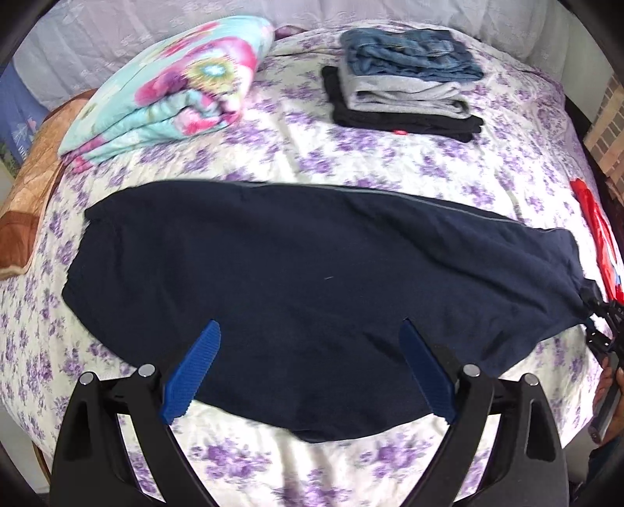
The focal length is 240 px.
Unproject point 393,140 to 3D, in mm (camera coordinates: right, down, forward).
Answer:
(122, -167, 302)

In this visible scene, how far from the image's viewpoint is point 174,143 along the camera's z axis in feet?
1.001

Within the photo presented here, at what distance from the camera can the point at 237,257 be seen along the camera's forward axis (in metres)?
0.207

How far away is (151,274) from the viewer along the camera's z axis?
0.191 metres

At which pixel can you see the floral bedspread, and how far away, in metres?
(296, 156), 0.286 metres

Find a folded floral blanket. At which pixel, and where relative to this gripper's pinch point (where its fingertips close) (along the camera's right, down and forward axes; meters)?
(168,94), offset (-0.206, -0.272, 0.114)

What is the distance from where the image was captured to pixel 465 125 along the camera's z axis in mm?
297

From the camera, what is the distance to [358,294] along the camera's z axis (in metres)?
0.200

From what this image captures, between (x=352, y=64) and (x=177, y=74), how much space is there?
0.825ft

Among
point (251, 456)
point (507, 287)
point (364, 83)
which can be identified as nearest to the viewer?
point (251, 456)

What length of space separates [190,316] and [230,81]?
312 millimetres

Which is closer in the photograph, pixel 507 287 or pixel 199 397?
pixel 199 397

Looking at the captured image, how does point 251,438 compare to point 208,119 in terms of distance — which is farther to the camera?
point 208,119

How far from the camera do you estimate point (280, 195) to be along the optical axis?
0.236m

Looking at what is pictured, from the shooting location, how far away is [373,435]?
0.161 metres

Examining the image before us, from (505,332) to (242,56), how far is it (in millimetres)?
531

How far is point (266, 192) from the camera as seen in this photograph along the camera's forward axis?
0.236 meters

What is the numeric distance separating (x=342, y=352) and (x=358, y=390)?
3.5 centimetres

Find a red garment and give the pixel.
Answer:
(597, 234)

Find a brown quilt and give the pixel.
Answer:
(23, 195)

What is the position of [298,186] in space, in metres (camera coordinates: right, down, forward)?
(-0.011, -0.073, 0.246)
